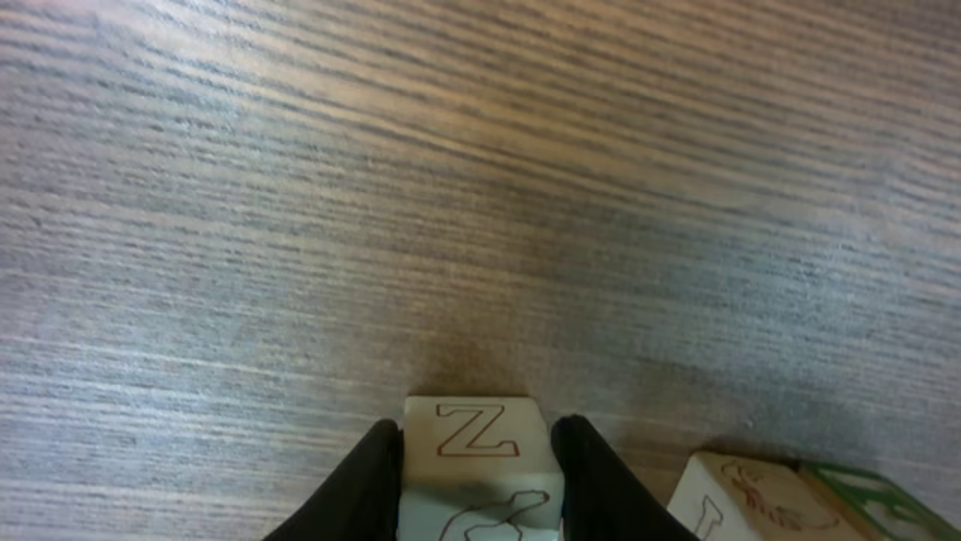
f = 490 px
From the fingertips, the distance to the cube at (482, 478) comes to 11 millimeters.
